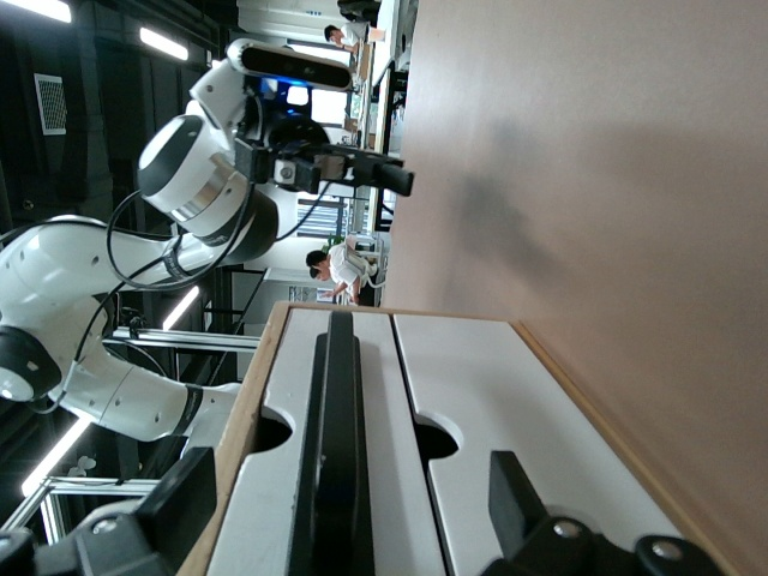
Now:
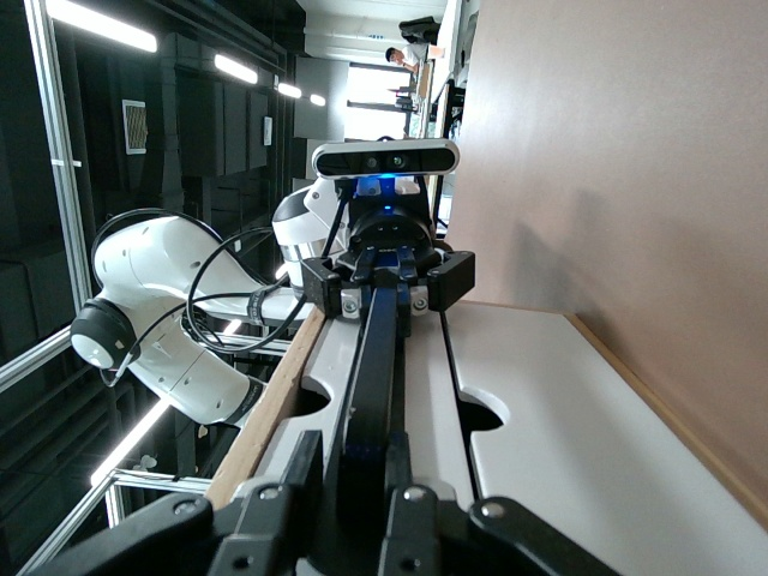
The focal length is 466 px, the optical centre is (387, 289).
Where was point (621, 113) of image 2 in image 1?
[557, 131]
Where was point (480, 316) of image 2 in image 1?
[428, 328]
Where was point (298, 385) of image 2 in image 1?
[257, 418]
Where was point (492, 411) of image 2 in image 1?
[447, 432]
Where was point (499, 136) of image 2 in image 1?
[442, 132]
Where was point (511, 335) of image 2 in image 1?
[461, 348]
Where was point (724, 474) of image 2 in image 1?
[649, 481]
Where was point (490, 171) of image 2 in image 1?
[434, 166]
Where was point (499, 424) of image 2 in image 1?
[455, 449]
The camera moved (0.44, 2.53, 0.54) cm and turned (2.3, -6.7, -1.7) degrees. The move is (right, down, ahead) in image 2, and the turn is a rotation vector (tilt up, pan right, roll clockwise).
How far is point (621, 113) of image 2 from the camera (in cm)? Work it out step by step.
In image 1: (557, 131)
Lens distortion: small
Corrected for the turn = (557, 131) rotated by (-2.3, 6.7, 1.7) degrees = (624, 150)
Disparity in y = 150 - 113 = 37 px
Pixels from centre = 150 - 289 = -139 px
Depth = (focal length × move down - pixels from centre × move ahead) / disparity = (466 × 2.53 - (-139) × 0.54) / 37 = (1178.98 - (-75.06)) / 37 = 1254.04 / 37 = 33.9 cm
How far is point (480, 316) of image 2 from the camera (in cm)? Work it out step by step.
In image 1: (428, 328)
Lens distortion: small
Corrected for the turn = (428, 328) rotated by (-2.3, 6.7, 1.7) degrees = (483, 350)
Disparity in y = 350 - 316 = 34 px
Pixels from centre = 350 - 289 = 61 px
Depth = (focal length × move down - pixels from centre × move ahead) / disparity = (466 × 2.53 - 61 × 0.54) / 34 = (1178.98 - 32.94) / 34 = 1146.04 / 34 = 33.7 cm
